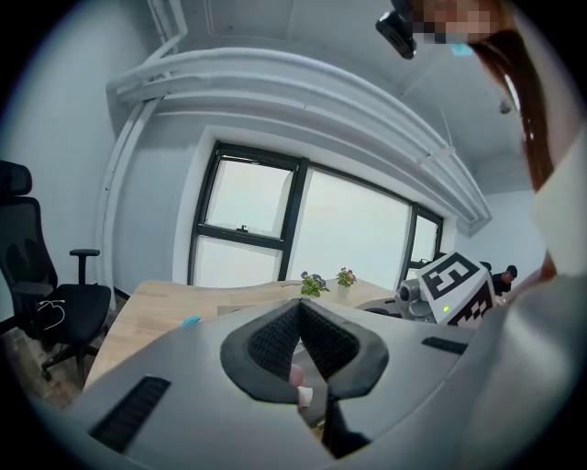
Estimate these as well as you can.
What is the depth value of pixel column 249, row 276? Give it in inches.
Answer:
51.3
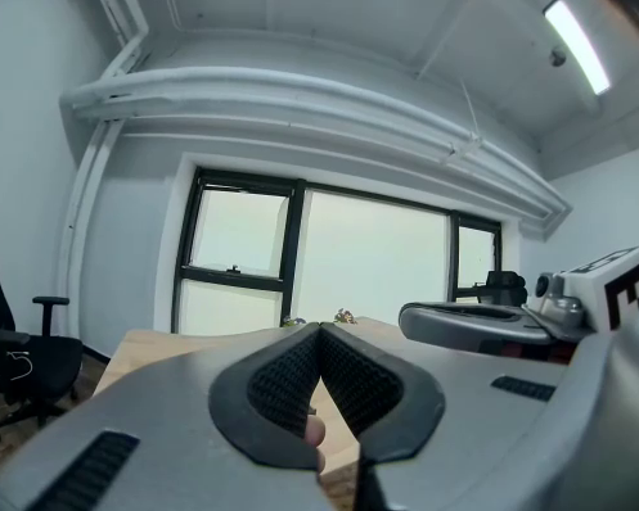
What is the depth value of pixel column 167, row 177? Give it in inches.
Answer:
43.6
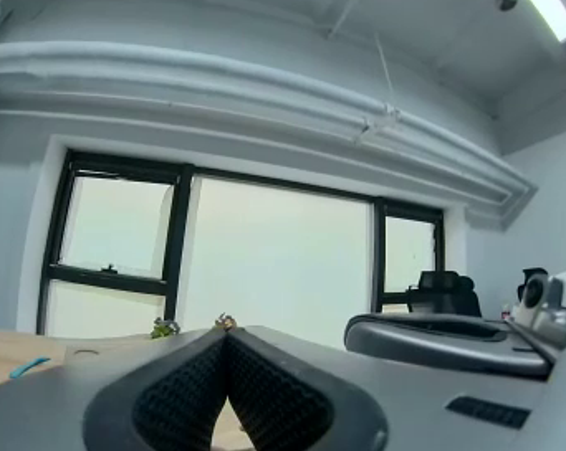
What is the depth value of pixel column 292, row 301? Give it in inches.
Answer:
73.9
